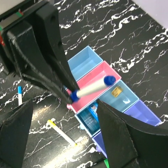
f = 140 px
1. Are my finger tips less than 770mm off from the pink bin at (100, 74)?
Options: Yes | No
Yes
